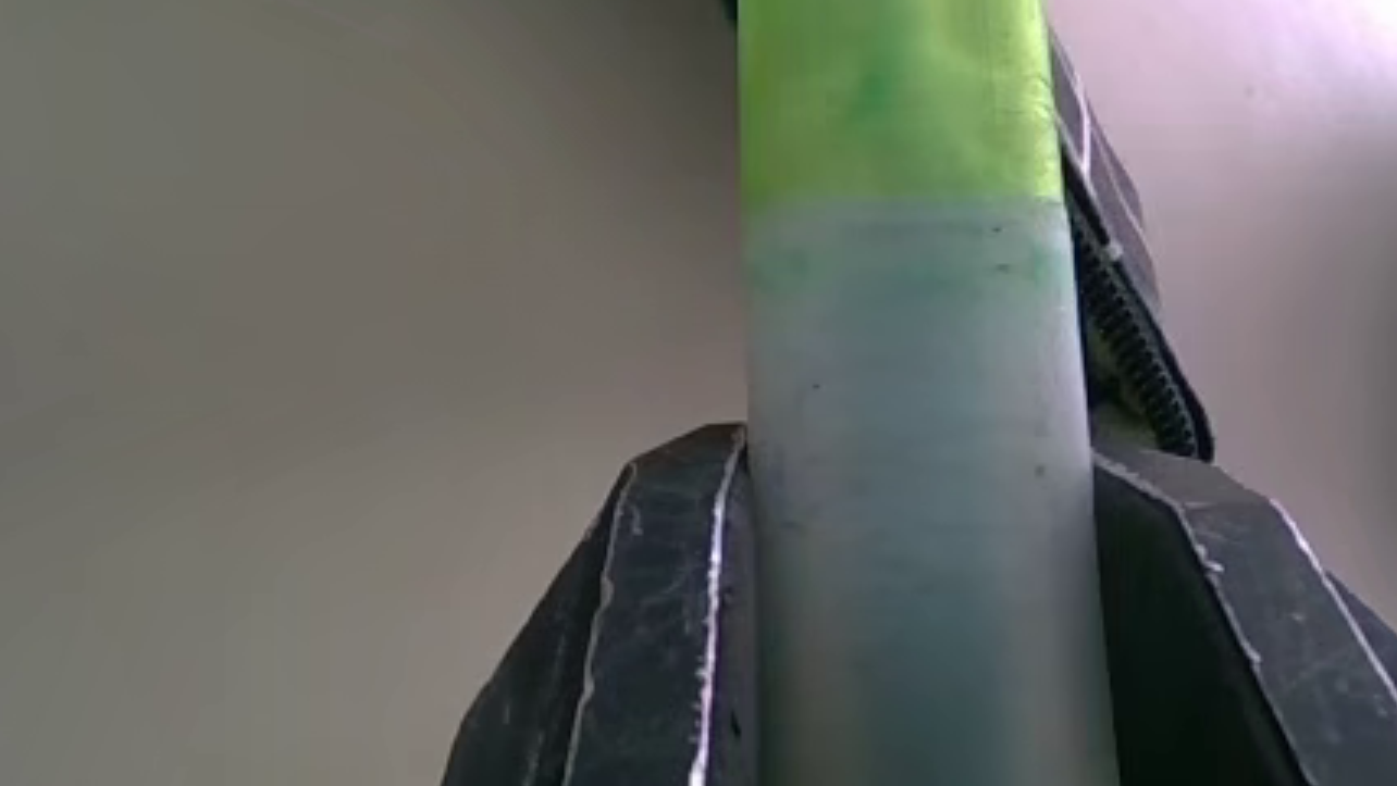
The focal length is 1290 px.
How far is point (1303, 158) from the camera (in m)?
0.322
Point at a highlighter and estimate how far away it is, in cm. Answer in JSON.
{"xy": [909, 428], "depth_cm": 8.4}
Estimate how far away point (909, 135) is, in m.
0.090
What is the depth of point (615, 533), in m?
0.076
